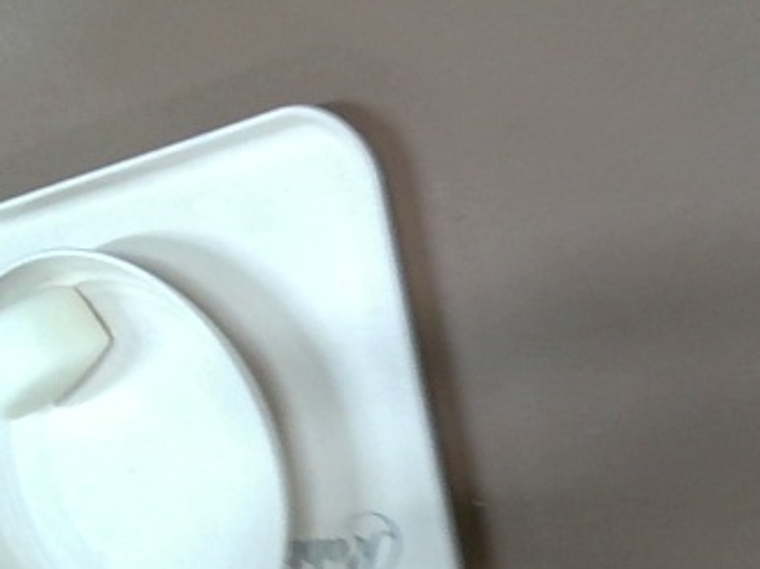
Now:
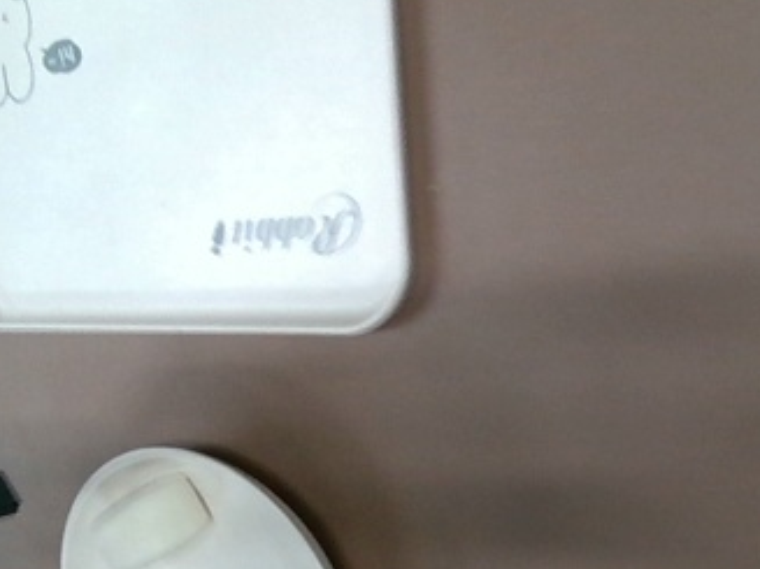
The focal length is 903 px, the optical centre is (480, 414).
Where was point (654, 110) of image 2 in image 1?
[723, 410]
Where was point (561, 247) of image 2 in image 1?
[635, 559]
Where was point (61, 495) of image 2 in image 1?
out of view
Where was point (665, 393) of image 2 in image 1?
out of view
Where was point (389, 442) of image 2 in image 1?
out of view
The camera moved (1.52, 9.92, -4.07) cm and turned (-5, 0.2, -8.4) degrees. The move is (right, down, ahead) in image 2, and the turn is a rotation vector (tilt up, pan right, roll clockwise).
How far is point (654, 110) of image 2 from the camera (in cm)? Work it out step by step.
Match in image 1: (723, 410)
Lens distortion: small
Corrected for the turn = (723, 410) rotated by (5, -0.2, 8.4) degrees = (724, 367)
Disparity in y = 367 − 110 = 257 px
Pixels from centre = 367 − 414 = -47 px
Depth = (focal length × move down − pixels from centre × move ahead) / disparity = (903 × 9.92 − (-47) × (-4.07)) / 257 = (8957.76 − 191.29) / 257 = 8766.47 / 257 = 34.1 cm
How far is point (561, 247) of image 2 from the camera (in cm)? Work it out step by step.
Match in image 1: (635, 559)
Lens distortion: small
Corrected for the turn = (635, 559) rotated by (5, -0.2, 8.4) degrees = (613, 500)
Disparity in y = 500 − 247 = 253 px
Pixels from centre = 500 − 414 = 86 px
Depth = (focal length × move down − pixels from centre × move ahead) / disparity = (903 × 9.92 − 86 × (-4.07)) / 253 = (8957.76 − (-350.02)) / 253 = 9307.78 / 253 = 36.8 cm
